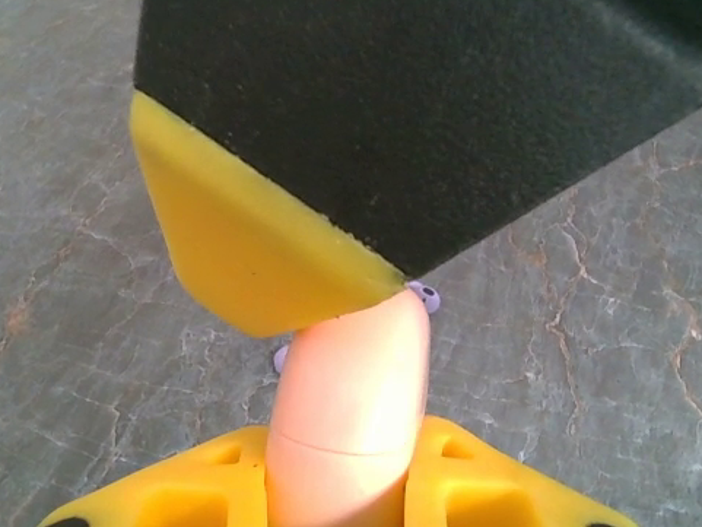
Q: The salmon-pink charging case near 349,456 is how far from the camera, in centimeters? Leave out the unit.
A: 7.1
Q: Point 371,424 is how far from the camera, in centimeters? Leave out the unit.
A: 7.3
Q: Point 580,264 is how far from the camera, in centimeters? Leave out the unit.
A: 34.6
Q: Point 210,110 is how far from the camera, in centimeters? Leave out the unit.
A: 5.7
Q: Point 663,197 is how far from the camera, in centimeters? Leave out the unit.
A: 39.2
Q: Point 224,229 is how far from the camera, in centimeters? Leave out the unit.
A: 6.6
